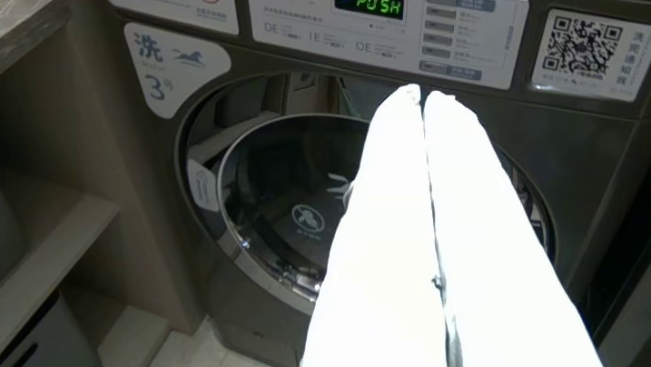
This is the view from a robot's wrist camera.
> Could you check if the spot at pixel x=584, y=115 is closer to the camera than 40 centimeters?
No
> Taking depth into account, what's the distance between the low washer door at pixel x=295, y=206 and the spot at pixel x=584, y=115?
~43.7 centimeters
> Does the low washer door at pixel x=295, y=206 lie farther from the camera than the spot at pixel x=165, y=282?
No
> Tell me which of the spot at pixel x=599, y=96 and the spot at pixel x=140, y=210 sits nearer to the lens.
The spot at pixel x=599, y=96
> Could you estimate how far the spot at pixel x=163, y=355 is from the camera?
~135.9 centimeters
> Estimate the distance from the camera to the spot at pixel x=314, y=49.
~63.1 centimeters
